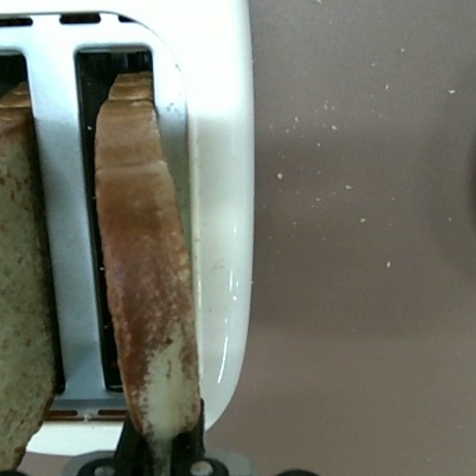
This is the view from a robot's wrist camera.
Measured across, the slice at column 141, row 226 comes to 18 millimeters.
